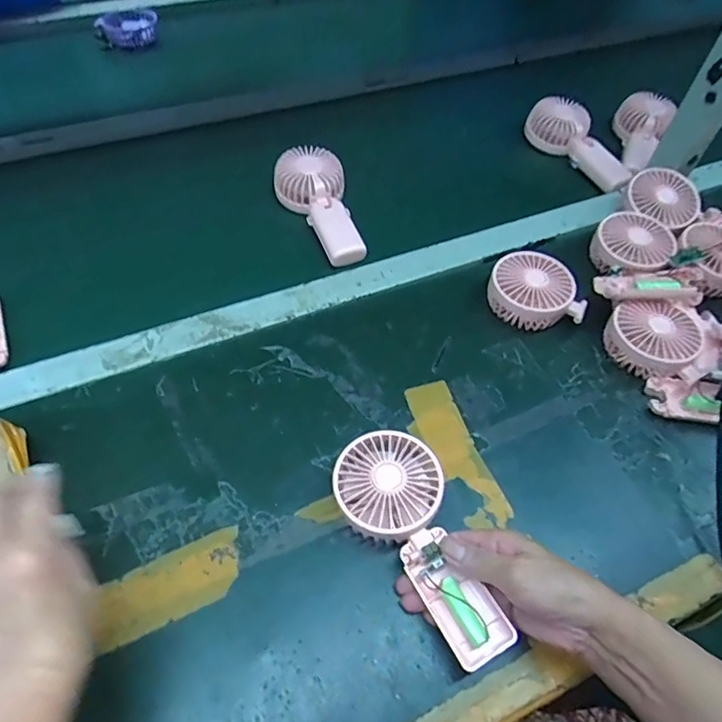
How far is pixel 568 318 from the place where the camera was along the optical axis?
573 mm

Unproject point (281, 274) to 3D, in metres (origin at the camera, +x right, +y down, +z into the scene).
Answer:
(-0.101, -0.110, 0.668)

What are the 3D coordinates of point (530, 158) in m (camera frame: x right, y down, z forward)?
(0.265, -0.317, 0.824)

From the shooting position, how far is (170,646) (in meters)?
0.386

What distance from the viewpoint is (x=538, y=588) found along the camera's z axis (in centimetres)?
34.8

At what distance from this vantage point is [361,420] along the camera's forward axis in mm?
502

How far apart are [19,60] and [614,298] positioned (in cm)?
103.3

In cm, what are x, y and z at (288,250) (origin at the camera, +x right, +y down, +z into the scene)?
(-9.2, -14.0, 66.4)

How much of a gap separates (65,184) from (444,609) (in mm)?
741

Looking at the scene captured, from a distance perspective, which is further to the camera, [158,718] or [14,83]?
[14,83]

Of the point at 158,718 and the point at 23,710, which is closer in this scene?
the point at 23,710

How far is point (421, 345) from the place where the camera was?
547 mm

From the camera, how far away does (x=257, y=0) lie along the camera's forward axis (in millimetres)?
1078

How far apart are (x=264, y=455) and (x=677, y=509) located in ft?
1.222

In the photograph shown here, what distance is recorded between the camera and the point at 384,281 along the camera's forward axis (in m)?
0.605

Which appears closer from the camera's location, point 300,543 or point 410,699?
point 410,699

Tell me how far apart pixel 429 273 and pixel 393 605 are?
36.1 centimetres

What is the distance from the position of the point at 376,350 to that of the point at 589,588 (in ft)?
0.959

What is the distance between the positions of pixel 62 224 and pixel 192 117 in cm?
26.4

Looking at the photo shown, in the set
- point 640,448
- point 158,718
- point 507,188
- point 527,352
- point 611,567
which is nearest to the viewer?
point 158,718

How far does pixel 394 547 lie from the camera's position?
0.427 meters

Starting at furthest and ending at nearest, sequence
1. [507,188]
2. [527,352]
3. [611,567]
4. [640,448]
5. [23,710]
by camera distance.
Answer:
[507,188], [527,352], [640,448], [611,567], [23,710]

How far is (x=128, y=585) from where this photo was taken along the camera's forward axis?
1.334ft
